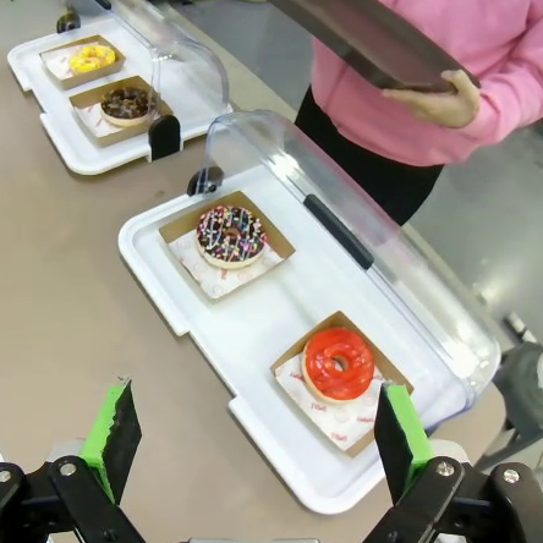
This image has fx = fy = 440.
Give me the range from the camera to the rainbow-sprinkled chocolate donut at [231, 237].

~58.7 centimeters

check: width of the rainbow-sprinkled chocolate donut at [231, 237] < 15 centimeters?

Yes

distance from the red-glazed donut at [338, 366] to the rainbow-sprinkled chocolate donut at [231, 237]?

~21.6 centimeters

